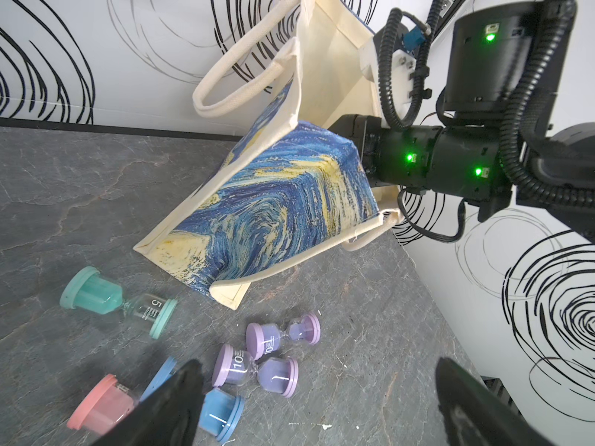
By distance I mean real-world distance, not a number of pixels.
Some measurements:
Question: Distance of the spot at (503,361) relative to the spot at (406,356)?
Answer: 11.6 inches.

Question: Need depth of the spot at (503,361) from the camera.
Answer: 21.7 inches.

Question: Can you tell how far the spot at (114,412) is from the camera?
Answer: 9.8 inches.

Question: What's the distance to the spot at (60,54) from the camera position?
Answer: 14.6 inches.

